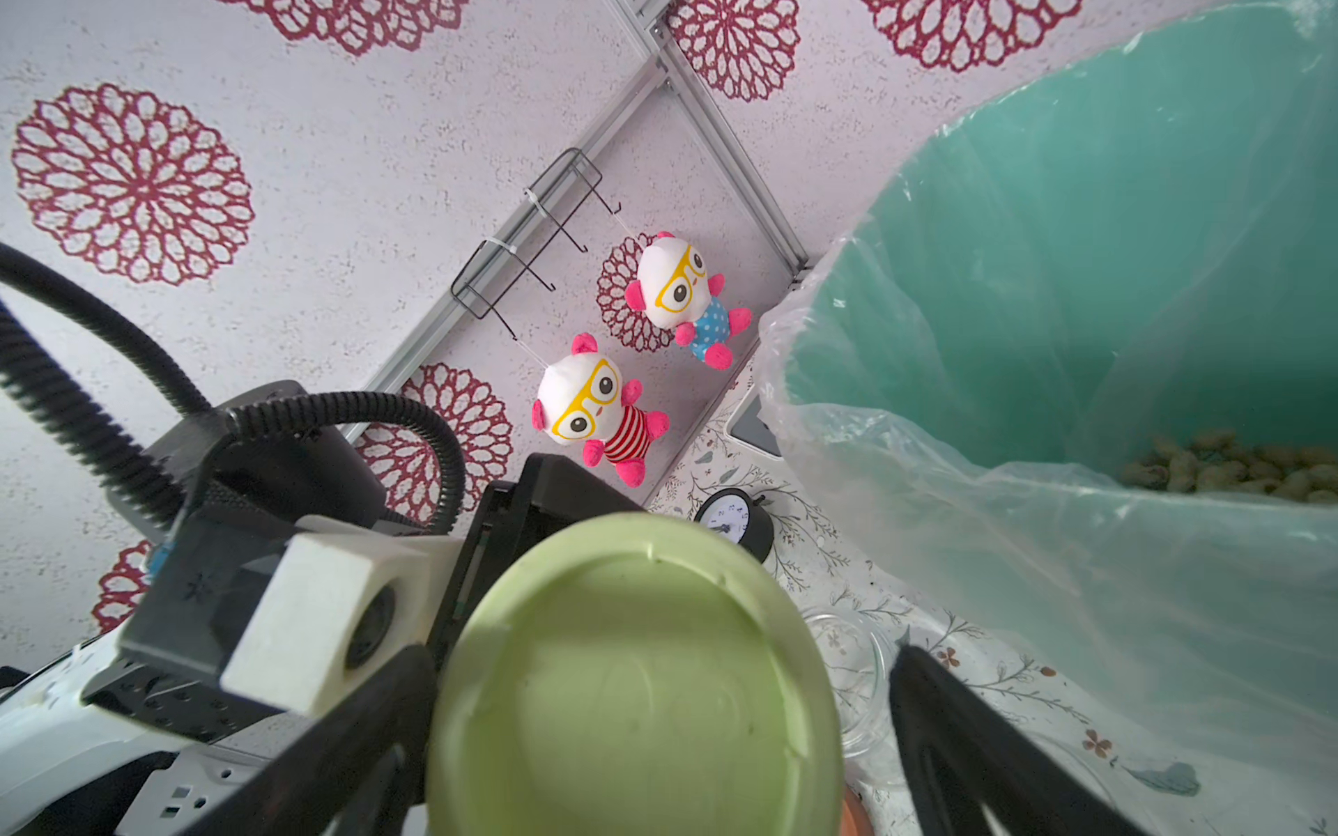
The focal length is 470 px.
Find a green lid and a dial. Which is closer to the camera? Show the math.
Green lid: pixel (635, 686), depth ~ 8.9 cm
Dial: pixel (729, 506), depth ~ 53.4 cm
Comparison: 8.9 < 53.4
Closer: green lid
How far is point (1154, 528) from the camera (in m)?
0.110
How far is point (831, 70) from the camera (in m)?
0.549
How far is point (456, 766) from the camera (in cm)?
8.3
